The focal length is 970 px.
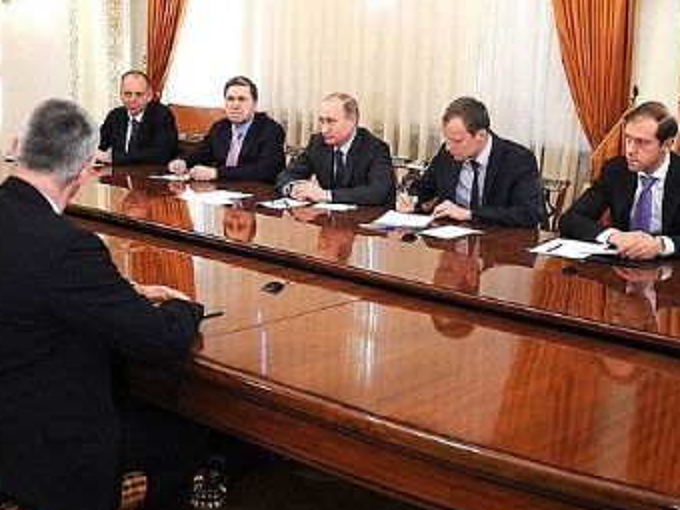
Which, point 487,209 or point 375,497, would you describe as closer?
point 375,497

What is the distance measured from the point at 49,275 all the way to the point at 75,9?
6246 millimetres

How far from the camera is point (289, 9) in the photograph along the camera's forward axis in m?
6.86

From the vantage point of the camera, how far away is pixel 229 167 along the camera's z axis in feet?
17.1

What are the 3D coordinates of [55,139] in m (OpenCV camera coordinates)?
(-0.59, -0.24, 1.99)

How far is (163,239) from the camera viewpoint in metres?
3.41

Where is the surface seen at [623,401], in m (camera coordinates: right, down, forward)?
(0.53, 0.27, 1.84)

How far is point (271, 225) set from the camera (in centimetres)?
354

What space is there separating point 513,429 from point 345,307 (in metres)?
0.84

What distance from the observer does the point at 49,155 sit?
1.99 metres

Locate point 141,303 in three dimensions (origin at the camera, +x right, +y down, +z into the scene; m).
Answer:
(-0.39, 0.09, 1.92)

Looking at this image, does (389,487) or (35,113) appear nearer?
(389,487)

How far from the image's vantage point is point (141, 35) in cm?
796

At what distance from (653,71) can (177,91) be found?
3.98 metres

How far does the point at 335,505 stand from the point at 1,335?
1430 millimetres

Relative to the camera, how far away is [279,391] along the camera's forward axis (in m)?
1.81

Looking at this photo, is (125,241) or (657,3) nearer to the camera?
(125,241)

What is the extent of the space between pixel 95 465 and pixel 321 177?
289 cm

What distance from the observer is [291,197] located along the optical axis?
4.31m

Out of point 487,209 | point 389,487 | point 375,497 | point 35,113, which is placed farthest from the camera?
point 487,209

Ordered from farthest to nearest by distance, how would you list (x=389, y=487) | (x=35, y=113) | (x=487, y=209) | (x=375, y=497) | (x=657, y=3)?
1. (x=657, y=3)
2. (x=487, y=209)
3. (x=375, y=497)
4. (x=35, y=113)
5. (x=389, y=487)

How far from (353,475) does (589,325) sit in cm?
85

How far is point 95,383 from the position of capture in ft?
6.48
